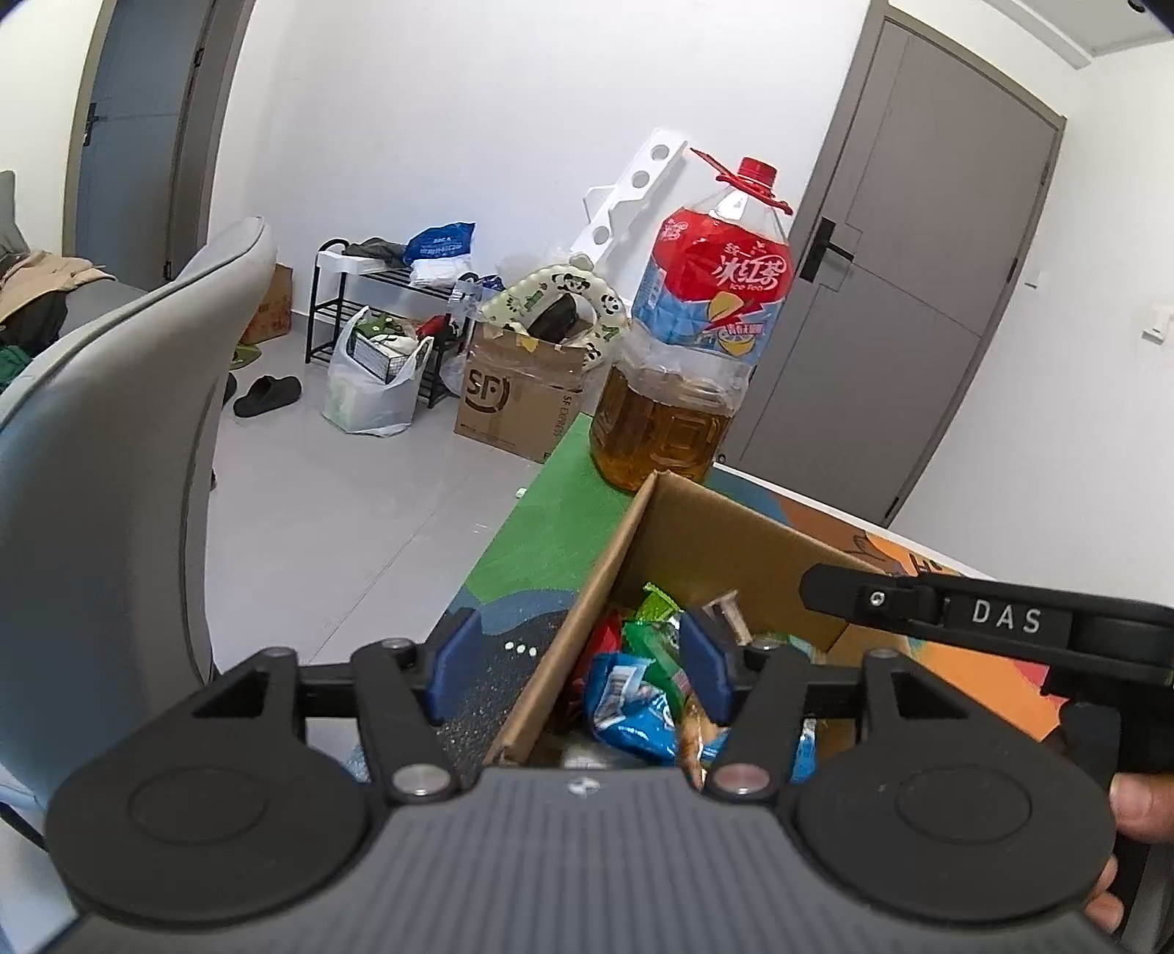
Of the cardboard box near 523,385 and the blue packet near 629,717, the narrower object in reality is the blue packet.
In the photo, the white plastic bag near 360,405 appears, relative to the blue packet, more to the left.
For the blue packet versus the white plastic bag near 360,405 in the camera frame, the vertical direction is down.
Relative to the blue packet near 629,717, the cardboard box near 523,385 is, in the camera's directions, 0.204 metres to the left, 0.425 metres up and 1.495 metres forward.
